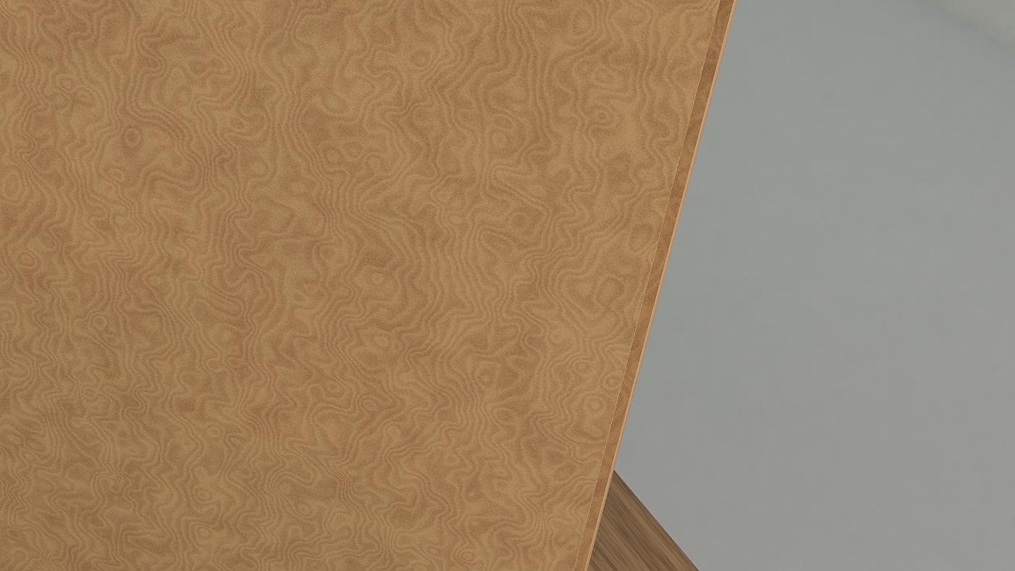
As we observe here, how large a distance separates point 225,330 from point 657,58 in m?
0.18

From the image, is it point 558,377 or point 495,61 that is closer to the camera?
point 495,61

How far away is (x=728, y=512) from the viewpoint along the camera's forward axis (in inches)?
89.04

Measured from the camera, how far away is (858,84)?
10.272ft

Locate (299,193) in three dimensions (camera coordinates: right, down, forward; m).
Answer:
(-0.063, -0.028, 0.515)

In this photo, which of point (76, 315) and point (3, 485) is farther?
point (3, 485)

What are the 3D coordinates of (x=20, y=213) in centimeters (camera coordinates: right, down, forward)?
(-15.6, -2.3, 54.7)

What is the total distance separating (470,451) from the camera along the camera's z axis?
565 millimetres

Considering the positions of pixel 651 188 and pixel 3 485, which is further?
pixel 3 485

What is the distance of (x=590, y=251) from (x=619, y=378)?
0.160ft

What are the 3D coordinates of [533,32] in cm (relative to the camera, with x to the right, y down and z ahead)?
(0.7, -6.8, 46.2)

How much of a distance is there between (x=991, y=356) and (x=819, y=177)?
18.18 inches

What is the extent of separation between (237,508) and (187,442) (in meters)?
0.03

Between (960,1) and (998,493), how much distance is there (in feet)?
4.31

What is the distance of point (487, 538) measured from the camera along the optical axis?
1.931 ft

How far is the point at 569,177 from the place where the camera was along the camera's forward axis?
1.603 ft

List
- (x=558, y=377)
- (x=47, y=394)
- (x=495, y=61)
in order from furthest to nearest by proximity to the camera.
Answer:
(x=47, y=394), (x=558, y=377), (x=495, y=61)

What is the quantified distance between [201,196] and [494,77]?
10.8 centimetres

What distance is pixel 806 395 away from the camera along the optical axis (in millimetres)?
2461

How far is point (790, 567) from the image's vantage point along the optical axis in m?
2.20

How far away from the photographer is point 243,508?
609 mm

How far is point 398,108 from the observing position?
48.8 cm

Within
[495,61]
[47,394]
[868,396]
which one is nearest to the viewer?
[495,61]
